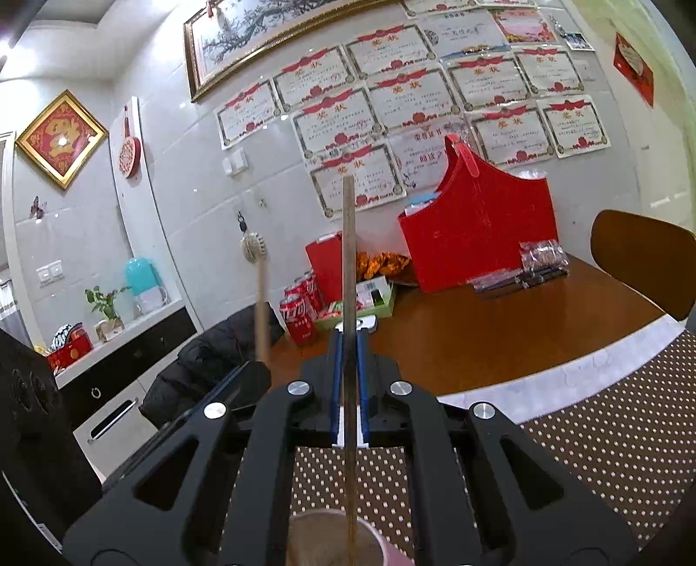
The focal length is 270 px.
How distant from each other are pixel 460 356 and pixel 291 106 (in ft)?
2.924

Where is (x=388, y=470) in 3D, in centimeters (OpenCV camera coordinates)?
(4.2, 21.7, 22.6)

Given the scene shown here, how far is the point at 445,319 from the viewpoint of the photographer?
0.508 meters

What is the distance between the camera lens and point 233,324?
677 millimetres

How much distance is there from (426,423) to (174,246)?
135.9 centimetres

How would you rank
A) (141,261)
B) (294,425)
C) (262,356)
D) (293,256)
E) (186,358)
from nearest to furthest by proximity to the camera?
(294,425), (186,358), (262,356), (293,256), (141,261)

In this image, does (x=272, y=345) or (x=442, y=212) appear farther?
(x=272, y=345)

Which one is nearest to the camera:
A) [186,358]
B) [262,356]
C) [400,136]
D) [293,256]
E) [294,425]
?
[294,425]

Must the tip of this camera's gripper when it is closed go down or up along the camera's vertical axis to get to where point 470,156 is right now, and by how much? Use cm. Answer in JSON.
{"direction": "up", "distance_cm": 28.9}

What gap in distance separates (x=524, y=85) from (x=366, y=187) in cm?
66.4

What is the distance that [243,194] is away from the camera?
93.0cm

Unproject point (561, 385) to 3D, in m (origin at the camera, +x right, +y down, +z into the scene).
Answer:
(0.254, 0.140, 0.222)

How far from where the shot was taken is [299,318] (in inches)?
23.98

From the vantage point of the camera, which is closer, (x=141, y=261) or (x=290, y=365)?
(x=290, y=365)

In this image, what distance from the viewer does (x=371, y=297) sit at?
0.693 meters

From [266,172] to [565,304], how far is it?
0.953m

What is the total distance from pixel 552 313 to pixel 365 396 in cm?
45.4

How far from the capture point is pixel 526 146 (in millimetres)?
650

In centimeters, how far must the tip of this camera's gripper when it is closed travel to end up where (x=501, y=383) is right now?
27.6

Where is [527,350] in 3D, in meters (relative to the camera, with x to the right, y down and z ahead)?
(0.262, 0.121, 0.320)

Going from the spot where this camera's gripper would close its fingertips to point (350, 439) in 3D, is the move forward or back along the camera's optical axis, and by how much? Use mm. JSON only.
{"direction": "back", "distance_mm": 32}

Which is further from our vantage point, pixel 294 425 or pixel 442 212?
pixel 442 212

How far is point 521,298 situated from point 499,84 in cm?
68.0

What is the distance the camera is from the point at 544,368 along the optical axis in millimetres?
269

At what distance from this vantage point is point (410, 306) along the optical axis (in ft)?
2.045

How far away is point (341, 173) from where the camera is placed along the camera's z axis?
82.6 cm

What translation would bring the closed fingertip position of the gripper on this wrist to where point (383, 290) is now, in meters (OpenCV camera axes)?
(0.087, 0.021, 0.561)
